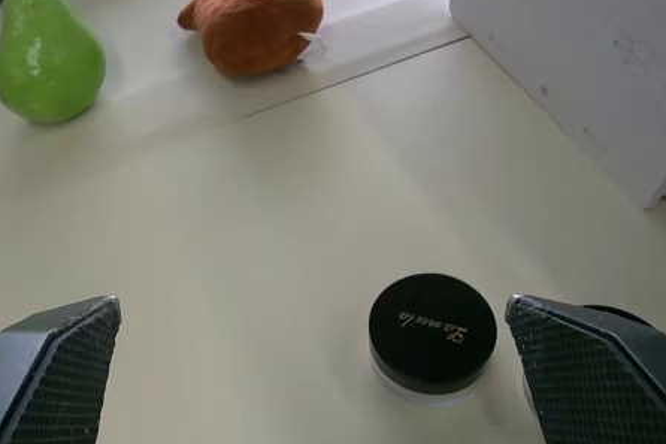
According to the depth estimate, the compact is 25 centimeters from the camera.
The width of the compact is 5 centimeters.
